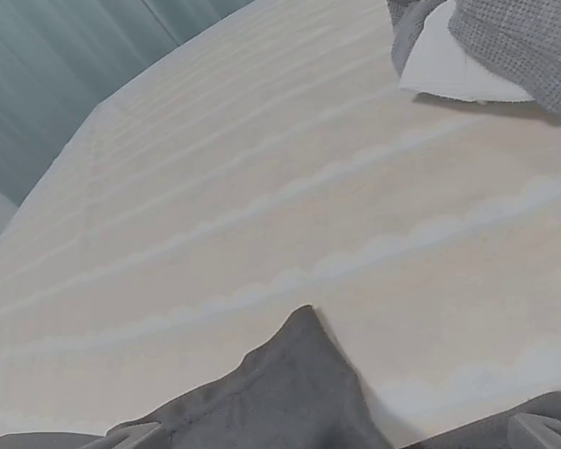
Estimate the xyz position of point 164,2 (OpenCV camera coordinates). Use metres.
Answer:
(-0.441, -0.814, 1.255)

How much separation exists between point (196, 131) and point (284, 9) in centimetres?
42.3

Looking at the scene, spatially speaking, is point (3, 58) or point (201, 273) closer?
point (201, 273)

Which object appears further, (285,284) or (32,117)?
(32,117)

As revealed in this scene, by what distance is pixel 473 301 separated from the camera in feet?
0.465

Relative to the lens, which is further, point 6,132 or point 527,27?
point 6,132

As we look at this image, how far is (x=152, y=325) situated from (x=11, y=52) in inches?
72.17

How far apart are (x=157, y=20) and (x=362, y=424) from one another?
1540 millimetres

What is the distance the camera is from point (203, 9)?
1.265 metres

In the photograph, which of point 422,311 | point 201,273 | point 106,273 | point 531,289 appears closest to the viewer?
point 531,289

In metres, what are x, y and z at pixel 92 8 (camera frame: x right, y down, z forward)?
(-0.750, -0.837, 1.283)

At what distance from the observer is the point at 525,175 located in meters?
0.163

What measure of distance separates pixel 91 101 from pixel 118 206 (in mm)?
1418

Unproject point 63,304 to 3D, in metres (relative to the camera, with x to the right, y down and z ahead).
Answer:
(-0.243, 0.086, 0.386)

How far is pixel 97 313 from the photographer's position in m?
0.322

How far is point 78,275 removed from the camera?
40.9 cm

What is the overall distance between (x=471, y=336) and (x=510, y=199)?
7.3 centimetres

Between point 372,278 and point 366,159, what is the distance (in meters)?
0.094

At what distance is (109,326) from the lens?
296 millimetres

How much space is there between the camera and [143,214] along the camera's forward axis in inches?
15.80

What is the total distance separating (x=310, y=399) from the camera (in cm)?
14.8

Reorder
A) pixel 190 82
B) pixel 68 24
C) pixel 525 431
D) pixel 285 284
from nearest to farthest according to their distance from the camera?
pixel 525 431 → pixel 285 284 → pixel 190 82 → pixel 68 24

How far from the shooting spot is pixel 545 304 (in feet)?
0.402
